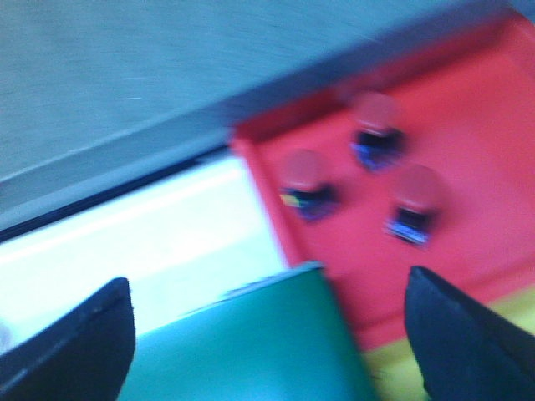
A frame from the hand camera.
**What sign is the yellow tray at (396, 372)'s horizontal offset from centre if rightward counts as positive, negative or positive?
A) negative
B) positive**
B) positive

**A vertical line starts at the photo's centre and slides sideways. To cross the red tray at (476, 150) before reaching a side edge, which way should it slide, left or right?
A) right
B) left**
A) right

